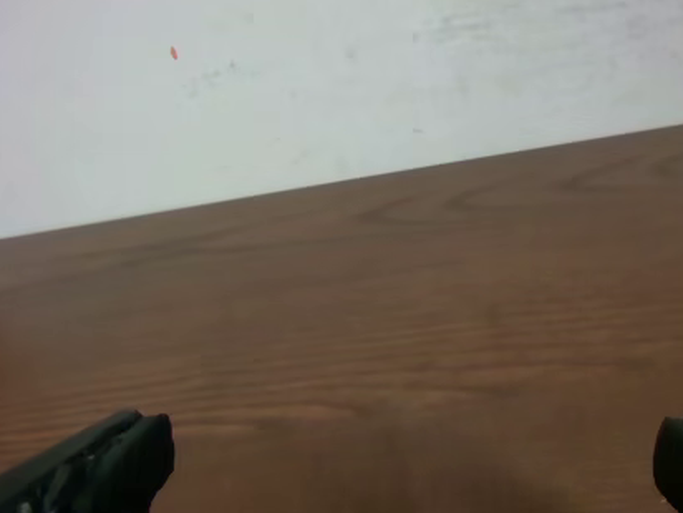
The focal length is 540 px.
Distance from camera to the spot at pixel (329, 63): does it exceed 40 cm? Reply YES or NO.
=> YES
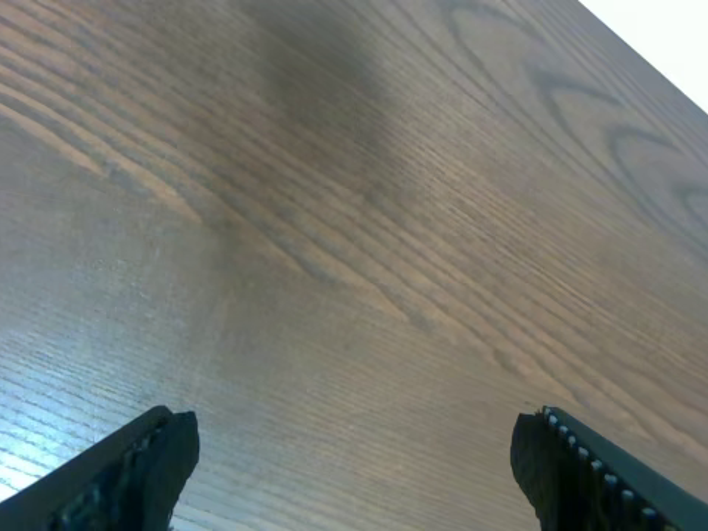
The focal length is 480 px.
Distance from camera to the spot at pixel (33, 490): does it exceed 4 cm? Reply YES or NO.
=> YES
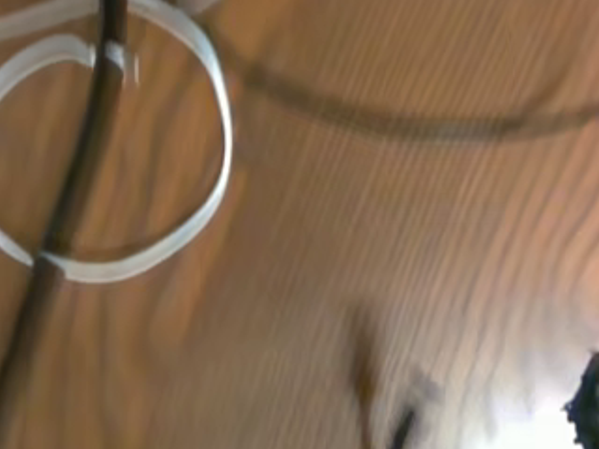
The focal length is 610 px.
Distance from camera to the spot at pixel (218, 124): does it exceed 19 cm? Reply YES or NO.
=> YES
